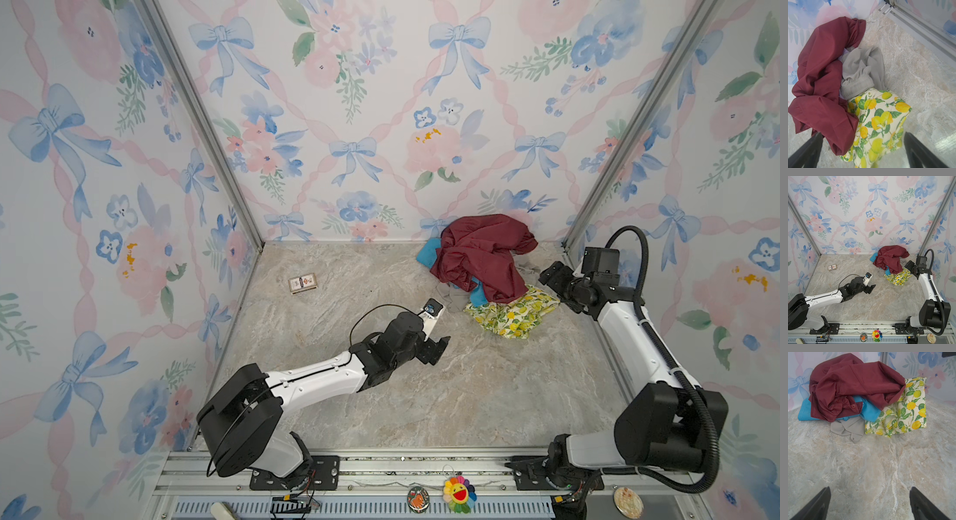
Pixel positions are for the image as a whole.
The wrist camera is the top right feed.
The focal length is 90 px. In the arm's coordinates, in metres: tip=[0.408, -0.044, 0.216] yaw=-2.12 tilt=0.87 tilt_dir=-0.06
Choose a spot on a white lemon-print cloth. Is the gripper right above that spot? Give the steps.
White lemon-print cloth: at (881, 116)
Where the gripper would land: (883, 127)
Error right in the picture ≈ -0.003 m
Error up in the picture ≈ 0.017 m
Picture right, in the arm's axes = (cos(yaw), sin(yaw)) = (cos(-2.12), sin(-2.12)) = (-0.522, -0.853)
Picture up, in the arm's axes = (-sin(yaw), cos(yaw)) = (0.853, -0.522)
Move = error right * picture right + error up * picture up = -0.003 * (-0.522, -0.853) + 0.017 * (0.853, -0.522) = (0.016, -0.006) m
Goal = tip + move = (0.408, -0.044) + (0.016, -0.006) = (0.424, -0.050) m
Distance to move = sqrt(0.016^2 + (-0.006)^2) = 0.017 m
Lined up (within 0.02 m)? 0.017 < 0.02, so yes
